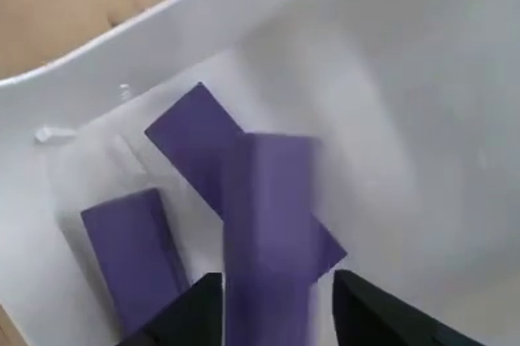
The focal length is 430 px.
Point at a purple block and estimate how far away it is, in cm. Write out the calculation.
Pixel: (126, 227)
Edges: (103, 273), (176, 247)
Apparent size = sqrt((176 - 103)^2 + (273 - 247)^2) = 77 px
Real size ≈ 2.6 cm
Distance = focal length * real size / apparent size = 430 * 2.6 / 77 = 14.5 cm
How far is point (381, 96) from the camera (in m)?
0.15
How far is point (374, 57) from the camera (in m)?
0.14
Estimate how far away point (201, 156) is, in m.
0.14
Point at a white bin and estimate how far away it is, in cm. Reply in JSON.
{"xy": [465, 84], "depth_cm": 14.6}
